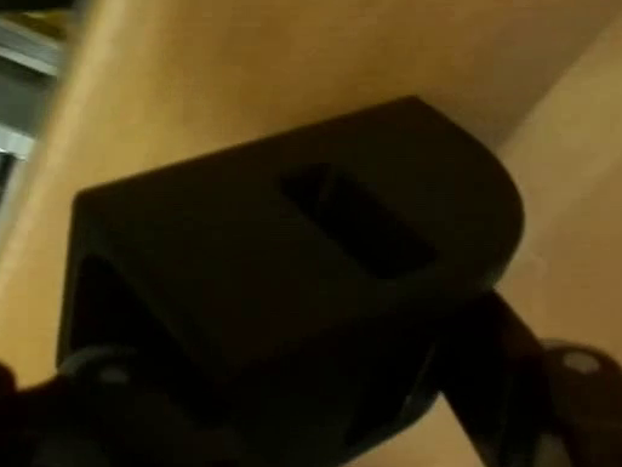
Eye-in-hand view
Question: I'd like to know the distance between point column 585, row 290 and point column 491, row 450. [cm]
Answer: around 8.9 cm

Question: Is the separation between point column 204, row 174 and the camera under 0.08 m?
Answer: nope

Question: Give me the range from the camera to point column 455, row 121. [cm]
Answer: around 19.5 cm

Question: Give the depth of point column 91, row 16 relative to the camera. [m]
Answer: around 0.176 m

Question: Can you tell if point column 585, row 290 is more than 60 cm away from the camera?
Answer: nope

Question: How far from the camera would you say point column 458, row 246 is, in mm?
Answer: around 146 mm

